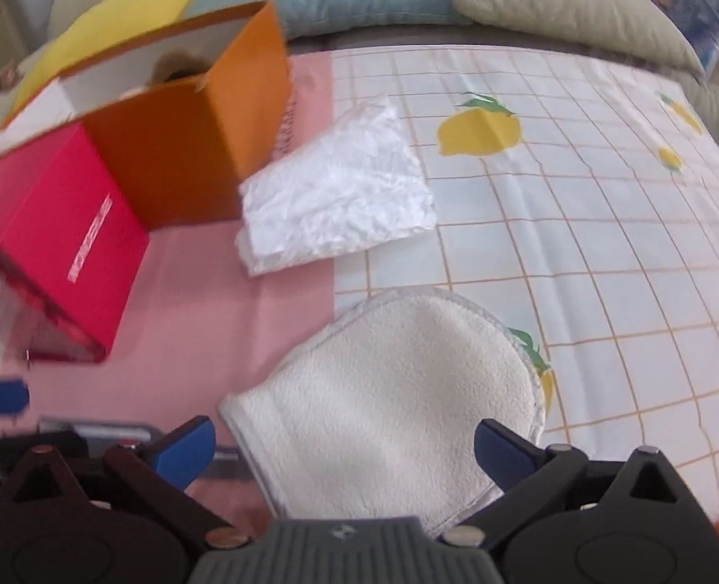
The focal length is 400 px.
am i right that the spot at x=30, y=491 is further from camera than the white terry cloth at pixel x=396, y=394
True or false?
False.
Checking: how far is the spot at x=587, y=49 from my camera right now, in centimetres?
Maybe 48.2 cm.
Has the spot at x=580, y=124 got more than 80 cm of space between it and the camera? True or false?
False.
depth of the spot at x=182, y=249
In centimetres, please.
Close to 28.4 cm.
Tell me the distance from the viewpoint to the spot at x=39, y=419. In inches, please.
8.2 in.
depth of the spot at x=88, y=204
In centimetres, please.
Its depth is about 21.8 cm.
